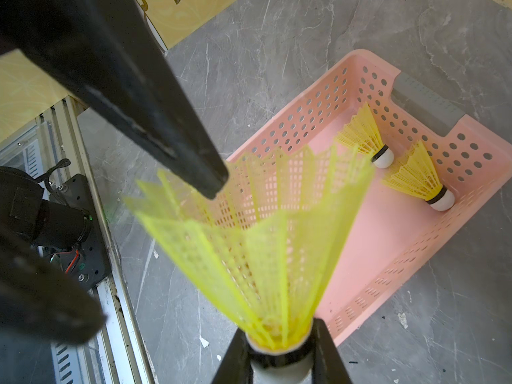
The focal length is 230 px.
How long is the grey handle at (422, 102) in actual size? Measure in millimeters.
78 millimeters
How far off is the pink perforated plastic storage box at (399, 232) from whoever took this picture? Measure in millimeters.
286 millimeters
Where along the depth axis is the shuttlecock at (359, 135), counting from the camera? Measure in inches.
11.4 inches
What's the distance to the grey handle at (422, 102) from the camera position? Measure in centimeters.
25.5 centimeters
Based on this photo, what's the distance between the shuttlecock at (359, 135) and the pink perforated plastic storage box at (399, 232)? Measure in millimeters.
126 millimeters
